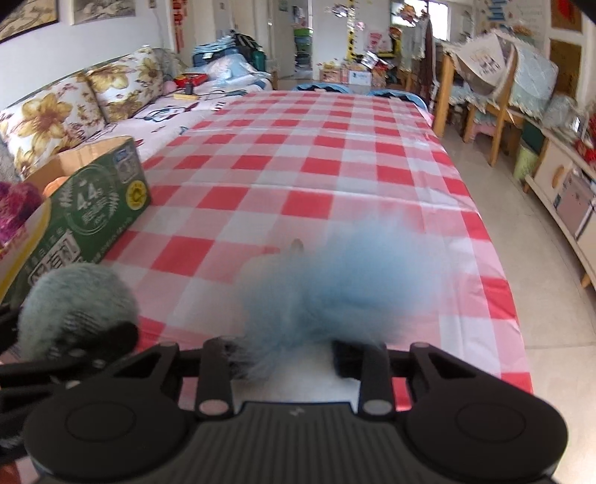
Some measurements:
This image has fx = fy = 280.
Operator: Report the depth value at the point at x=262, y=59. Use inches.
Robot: 61.8
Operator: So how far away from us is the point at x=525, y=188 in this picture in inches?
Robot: 46.0
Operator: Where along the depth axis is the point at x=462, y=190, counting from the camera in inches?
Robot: 13.6
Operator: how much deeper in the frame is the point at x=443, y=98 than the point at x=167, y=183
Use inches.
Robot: 44.1
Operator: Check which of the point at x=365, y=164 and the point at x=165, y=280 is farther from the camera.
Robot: point at x=365, y=164
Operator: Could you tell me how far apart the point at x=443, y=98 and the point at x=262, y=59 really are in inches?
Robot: 51.1
